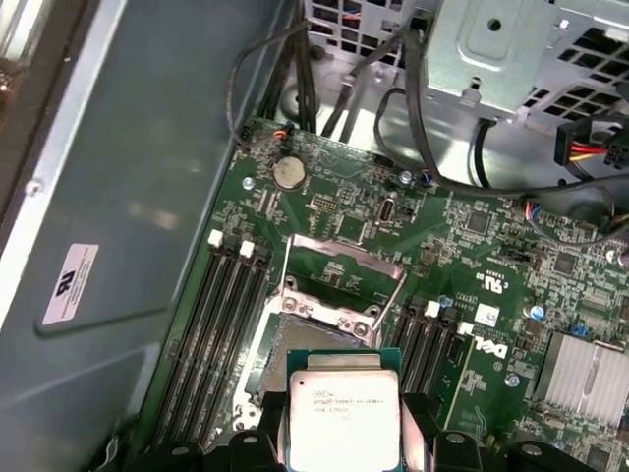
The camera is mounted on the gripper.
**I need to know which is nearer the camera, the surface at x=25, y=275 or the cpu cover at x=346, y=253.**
The surface at x=25, y=275 sits closer.

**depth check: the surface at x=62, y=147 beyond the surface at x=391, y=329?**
Nope.

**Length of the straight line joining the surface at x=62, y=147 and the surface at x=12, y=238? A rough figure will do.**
1 inch or so.

